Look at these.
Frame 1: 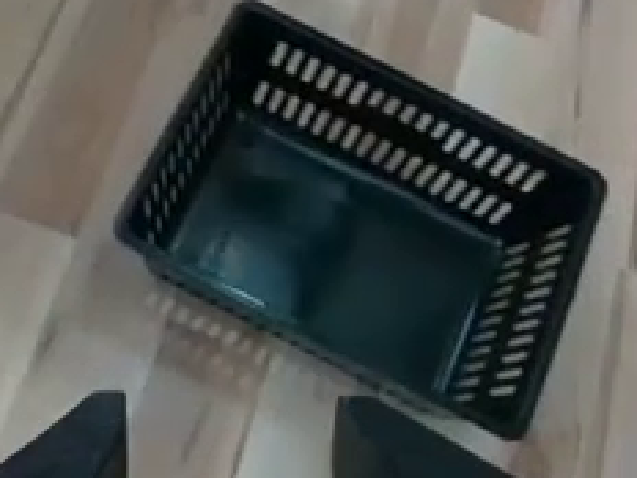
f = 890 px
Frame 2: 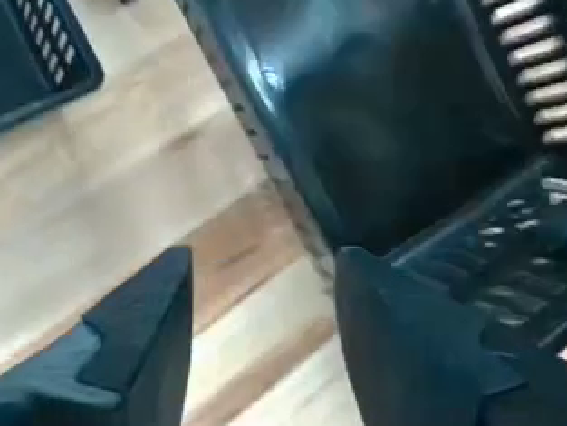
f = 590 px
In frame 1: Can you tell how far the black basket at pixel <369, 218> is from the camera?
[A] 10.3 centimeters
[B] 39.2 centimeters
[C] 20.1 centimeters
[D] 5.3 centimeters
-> [B]
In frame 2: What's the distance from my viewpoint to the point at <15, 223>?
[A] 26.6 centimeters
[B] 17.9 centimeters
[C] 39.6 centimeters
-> [A]
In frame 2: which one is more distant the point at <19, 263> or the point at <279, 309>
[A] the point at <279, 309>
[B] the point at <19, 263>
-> [A]
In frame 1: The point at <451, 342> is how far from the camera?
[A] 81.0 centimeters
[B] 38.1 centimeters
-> [B]
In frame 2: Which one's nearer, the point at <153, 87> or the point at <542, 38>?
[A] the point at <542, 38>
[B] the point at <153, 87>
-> [A]
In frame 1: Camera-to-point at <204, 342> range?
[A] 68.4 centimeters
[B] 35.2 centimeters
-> [B]
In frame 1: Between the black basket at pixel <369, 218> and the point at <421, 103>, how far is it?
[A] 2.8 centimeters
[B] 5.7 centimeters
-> [B]
